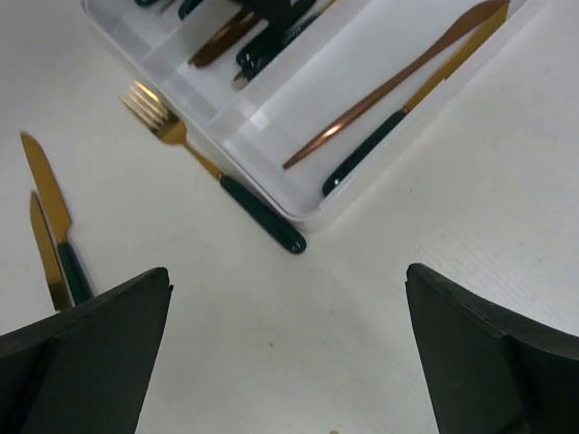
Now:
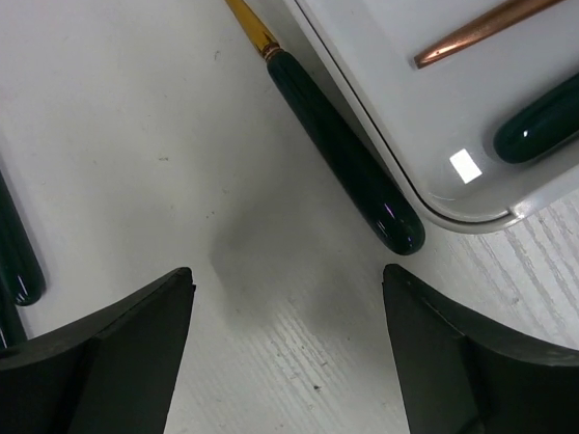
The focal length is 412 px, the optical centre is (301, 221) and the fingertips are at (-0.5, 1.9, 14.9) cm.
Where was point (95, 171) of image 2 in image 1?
[135, 254]
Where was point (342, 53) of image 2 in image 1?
[251, 170]
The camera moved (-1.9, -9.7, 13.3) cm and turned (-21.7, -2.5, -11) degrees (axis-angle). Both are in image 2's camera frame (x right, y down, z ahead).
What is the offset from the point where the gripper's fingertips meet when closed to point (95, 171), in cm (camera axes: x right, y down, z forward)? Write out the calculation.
Match in image 1: (135, 254)
Lens distortion: small
Corrected for the turn = (135, 254) rotated by (21.7, 2.5, 11) degrees = (159, 63)
Disparity in y = 63 − 171 = -108 px
Pixels from centre = 63 − 221 = -158 px
Depth = (focal length × move down − pixels from centre × move ahead) ÷ disparity = (412 × (-9.7) − (-158) × 13.3) ÷ (-108) = (-3996.4 − (-2101.4)) ÷ (-108) = -1895 ÷ (-108) = 17.5 cm
Right of the camera = (x − centre x) × depth ÷ focal length = (95 − 301) × 17.5 ÷ 412 = -8.8 cm
Down from the camera = (y − centre y) × depth ÷ focal length = (171 − 221) × 17.5 ÷ 412 = -2.1 cm
From the fingertips = (right, down, depth) − fingertips = (-8.8, -2.1, 17.5) − (-0.5, 1.9, 14.9) = (-8.3, -4.0, 2.6) cm
Is that point where the fingertips would close? no
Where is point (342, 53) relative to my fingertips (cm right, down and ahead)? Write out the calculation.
Match in image 1: (251, 170)
Lens distortion: small
Corrected for the turn = (251, 170) rotated by (21.7, 2.5, 11) degrees = (292, -12)
Disparity in y = -12 − 53 = -65 px
Pixels from centre = -12 − 221 = -233 px
Depth = (focal length × move down − pixels from centre × move ahead) ÷ disparity = (412 × (-9.7) − (-233) × 13.3) ÷ (-65) = (-3996.4 − (-3098.9)) ÷ (-65) = -897.5 ÷ (-65) = 13.8 cm
Right of the camera = (x − centre x) × depth ÷ focal length = (342 − 301) × 13.8 ÷ 412 = 1.4 cm
Down from the camera = (y − centre y) × depth ÷ focal length = (53 − 221) × 13.8 ÷ 412 = -5.6 cm
From the fingertips = (right, down, depth) − fingertips = (1.4, -5.6, 13.8) − (-0.5, 1.9, 14.9) = (1.9, -7.5, -1.1) cm
Is that point where the fingertips would close? no
